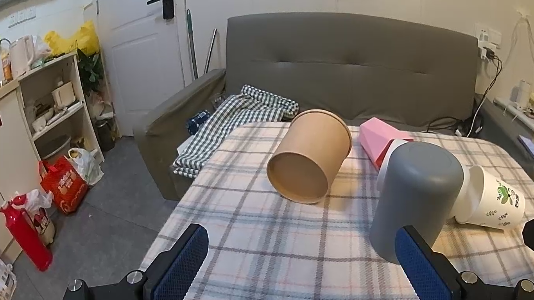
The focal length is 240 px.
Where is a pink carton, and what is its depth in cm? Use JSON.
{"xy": [378, 134], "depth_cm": 31.5}
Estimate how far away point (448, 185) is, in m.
0.156
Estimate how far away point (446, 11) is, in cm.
79.7
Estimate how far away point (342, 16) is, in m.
0.850
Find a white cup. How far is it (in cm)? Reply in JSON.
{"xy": [490, 203], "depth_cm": 19.6}
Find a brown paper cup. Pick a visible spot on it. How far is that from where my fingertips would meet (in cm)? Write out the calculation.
Where the fingertips would meet: at (299, 222), depth ≈ 13.1 cm
Brown paper cup: at (304, 166), depth ≈ 25.0 cm
Forward = object depth - fingertip depth = 25.0 - 13.1 = 11.9 cm
Right of the fingertips ≈ 0.4 cm
Down from the fingertips ≈ -2.8 cm
Total distance = sqrt(forward^2 + right^2 + down^2) = sqrt(11.9^2 + 0.4^2 + (-2.8)^2) = 12.2 cm
